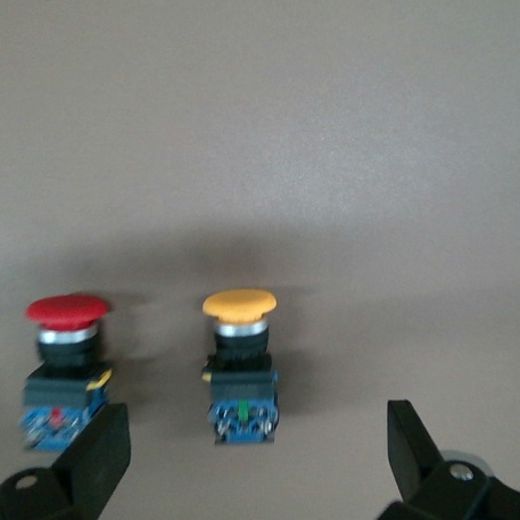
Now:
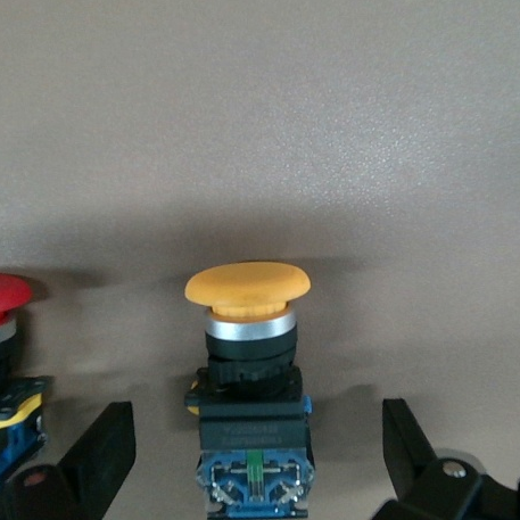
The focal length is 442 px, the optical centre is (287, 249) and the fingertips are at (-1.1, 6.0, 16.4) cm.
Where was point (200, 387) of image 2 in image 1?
[210, 364]
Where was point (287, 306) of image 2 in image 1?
[262, 316]
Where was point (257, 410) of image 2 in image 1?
[245, 376]
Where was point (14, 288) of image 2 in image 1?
[97, 304]
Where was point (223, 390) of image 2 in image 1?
[224, 366]
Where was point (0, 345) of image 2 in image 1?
[89, 340]
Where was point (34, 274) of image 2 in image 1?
[106, 294]
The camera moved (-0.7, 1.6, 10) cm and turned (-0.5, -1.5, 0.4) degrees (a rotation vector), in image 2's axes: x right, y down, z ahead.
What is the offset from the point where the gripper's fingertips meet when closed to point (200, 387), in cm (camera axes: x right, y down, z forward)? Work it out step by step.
Match in image 1: (210, 364)
Lens distortion: small
With the camera's turn undone = (210, 364) rotated by (0.5, 1.5, -0.4) degrees = (223, 360)
Parallax in y = 360 - 387 = -27 px
Pixels from centre = 360 - 249 = 111 px
Depth = (focal length × move down - pixels from centre × move ahead) / parallax = (442 × 1.6 - 111 × 10) / (-27) = (707.2 - 1110) / (-27) = -402.8 / (-27) = 14.9 cm
Right of the camera = (x - centre x) × depth / focal length = (200 - 287) × 14.9 / 442 = -2.9 cm
Down from the camera = (y - centre y) × depth / focal length = (387 - 249) × 14.9 / 442 = 4.7 cm
From the fingertips = (right, down, depth) - fingertips = (-2.9, 4.7, 14.9) - (-1.1, 6.0, 16.4) = (-1.8, -1.3, -1.5) cm
Between the fingers? maybe
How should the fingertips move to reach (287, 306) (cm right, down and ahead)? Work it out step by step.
Match in image 1: (262, 316)
Lens distortion: small
With the camera's turn undone = (262, 316) rotated by (0.5, 1.5, -0.4) degrees = (274, 312)
Parallax in x = 274 - 287 = -13 px
Pixels from centre = 274 - 287 = -13 px
Depth = (focal length × move right - pixels from centre × move ahead) / parallax = (442 × (-0.7) - (-13) × 10) / (-13) = (-309.4 - (-130)) / (-13) = -179.4 / (-13) = 13.8 cm
Right of the camera = (x - centre x) × depth / focal length = (287 - 287) × 13.8 / 442 = 0.0 cm
Down from the camera = (y - centre y) × depth / focal length = (306 - 249) × 13.8 / 442 = 1.8 cm
From the fingertips = (right, down, depth) - fingertips = (0.0, 1.8, 13.8) - (-1.1, 6.0, 16.4) = (1.1, -4.2, -2.6) cm
Between the fingers? no
